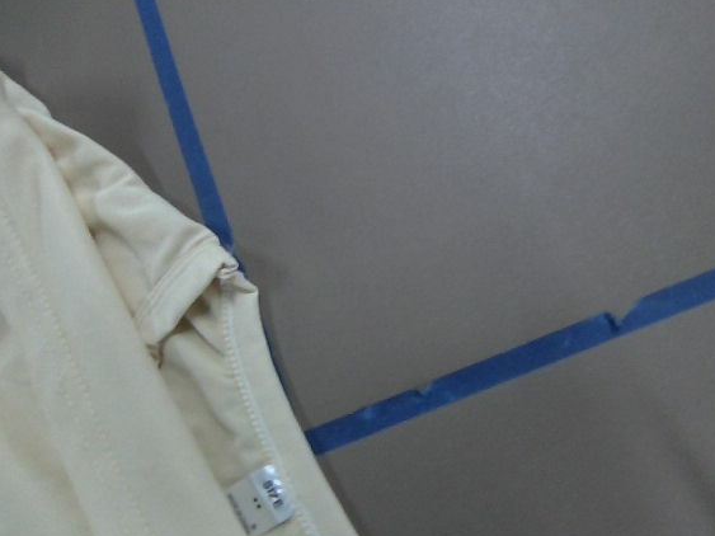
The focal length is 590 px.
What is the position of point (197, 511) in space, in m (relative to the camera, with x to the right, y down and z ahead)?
(-0.061, 0.093, 0.229)

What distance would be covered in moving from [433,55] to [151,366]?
182mm

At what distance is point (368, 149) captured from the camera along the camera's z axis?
0.258m

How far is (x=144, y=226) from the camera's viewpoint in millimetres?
263

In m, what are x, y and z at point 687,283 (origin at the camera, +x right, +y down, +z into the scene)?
(0.124, 0.006, 0.217)

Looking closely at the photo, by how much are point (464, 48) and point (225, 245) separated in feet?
0.453

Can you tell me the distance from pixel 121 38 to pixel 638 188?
25.9cm

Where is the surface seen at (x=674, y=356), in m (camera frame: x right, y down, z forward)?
(0.117, 0.033, 0.213)

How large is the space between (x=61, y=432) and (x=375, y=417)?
0.131 m

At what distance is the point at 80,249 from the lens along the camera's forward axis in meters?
0.264

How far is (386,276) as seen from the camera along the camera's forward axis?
0.800ft

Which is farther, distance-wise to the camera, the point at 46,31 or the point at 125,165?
the point at 46,31

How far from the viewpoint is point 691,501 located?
20.4 centimetres

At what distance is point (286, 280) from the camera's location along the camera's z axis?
25.3cm

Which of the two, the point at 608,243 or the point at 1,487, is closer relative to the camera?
the point at 608,243

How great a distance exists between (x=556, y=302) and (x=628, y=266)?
3.0 cm

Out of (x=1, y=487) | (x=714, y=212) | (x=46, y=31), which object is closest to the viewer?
(x=714, y=212)

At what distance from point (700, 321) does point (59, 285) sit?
26.2 cm

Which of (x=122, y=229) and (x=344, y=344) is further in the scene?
(x=122, y=229)

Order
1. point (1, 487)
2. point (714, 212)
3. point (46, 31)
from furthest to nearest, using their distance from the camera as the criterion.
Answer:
point (46, 31) > point (1, 487) > point (714, 212)

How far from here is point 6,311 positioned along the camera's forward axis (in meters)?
0.263

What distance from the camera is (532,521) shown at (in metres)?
0.216

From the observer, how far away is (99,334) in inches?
9.93
